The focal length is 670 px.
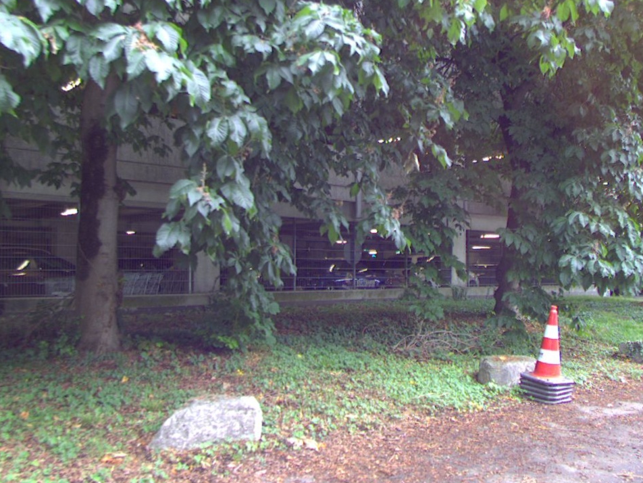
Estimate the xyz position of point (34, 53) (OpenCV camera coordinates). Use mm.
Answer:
(-1202, -752, 2783)

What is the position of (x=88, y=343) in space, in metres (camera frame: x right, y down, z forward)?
(-2.39, 1.01, 6.77)

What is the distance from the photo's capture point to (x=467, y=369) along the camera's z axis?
798cm

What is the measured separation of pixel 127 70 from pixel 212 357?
15.5 ft

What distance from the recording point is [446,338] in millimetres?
9522

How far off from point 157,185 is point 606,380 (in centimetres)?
816

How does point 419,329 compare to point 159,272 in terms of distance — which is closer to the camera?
point 419,329

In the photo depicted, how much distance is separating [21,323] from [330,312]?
6.22 meters

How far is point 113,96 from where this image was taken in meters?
3.24

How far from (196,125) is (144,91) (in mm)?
397

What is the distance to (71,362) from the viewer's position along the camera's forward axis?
20.7 feet

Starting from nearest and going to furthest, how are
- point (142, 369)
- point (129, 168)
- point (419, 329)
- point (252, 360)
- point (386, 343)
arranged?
point (142, 369)
point (252, 360)
point (386, 343)
point (419, 329)
point (129, 168)

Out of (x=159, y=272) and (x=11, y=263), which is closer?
(x=11, y=263)

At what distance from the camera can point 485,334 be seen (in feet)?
29.9

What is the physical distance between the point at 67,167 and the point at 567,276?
596 cm

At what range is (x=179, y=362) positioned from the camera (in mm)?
6828

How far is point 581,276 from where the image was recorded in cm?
801

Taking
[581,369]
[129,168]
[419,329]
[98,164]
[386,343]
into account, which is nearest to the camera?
[98,164]

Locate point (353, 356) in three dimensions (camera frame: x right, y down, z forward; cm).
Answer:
(37, 131, 795)

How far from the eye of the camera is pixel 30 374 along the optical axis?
582 cm

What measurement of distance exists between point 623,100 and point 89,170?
22.5ft

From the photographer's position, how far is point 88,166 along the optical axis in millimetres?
6859

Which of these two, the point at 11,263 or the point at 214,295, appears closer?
the point at 214,295
